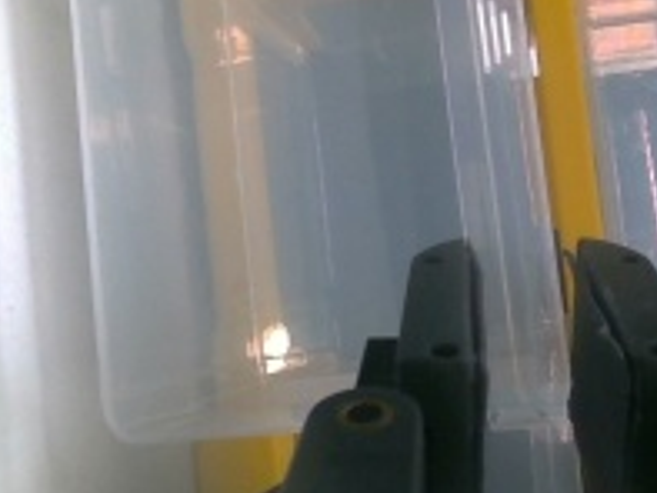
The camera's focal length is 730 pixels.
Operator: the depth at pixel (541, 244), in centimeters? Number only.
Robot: 8
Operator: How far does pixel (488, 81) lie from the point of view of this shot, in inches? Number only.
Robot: 3
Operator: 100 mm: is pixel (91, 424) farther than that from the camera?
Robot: Yes.
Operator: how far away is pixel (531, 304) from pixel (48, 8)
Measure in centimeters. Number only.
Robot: 14
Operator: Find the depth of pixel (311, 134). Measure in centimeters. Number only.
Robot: 19
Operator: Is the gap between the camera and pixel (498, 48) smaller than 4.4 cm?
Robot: No.
